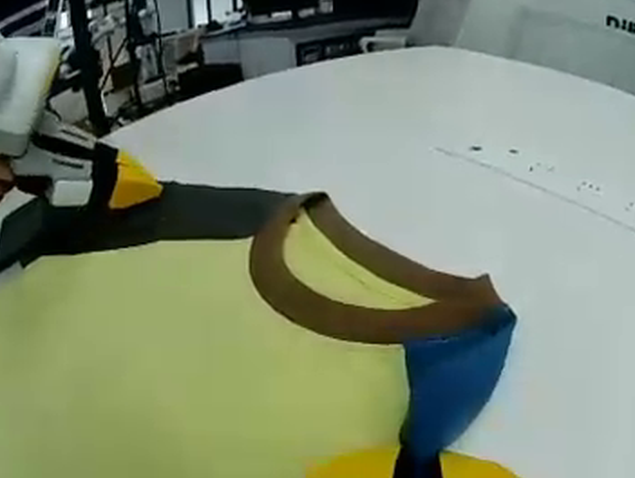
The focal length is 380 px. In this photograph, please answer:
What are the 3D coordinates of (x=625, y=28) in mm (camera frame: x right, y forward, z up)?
(1673, 1446, 1344)

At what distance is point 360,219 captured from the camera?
230 millimetres

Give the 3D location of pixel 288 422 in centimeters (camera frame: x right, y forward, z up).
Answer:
(-1.3, 12.8, -6.6)

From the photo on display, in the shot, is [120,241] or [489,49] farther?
[489,49]

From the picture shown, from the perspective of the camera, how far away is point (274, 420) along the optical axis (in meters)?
0.129

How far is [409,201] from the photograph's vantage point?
241 mm

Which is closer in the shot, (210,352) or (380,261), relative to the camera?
(210,352)

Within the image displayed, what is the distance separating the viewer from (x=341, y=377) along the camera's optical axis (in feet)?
0.459

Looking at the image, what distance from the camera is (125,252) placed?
0.236 m

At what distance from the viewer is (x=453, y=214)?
0.224 metres

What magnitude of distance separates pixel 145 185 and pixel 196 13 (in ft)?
21.510

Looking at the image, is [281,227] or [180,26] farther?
[180,26]

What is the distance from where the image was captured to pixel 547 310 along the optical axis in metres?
0.151

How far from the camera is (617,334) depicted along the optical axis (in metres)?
0.132

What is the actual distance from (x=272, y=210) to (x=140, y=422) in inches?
5.93

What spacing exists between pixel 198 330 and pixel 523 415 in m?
0.145

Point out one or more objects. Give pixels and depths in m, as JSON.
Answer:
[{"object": "brown collar", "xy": [353, 303], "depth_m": 0.171}, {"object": "pale yellow T-shirt", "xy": [118, 384], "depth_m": 0.151}]

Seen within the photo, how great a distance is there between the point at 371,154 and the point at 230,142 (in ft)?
0.506
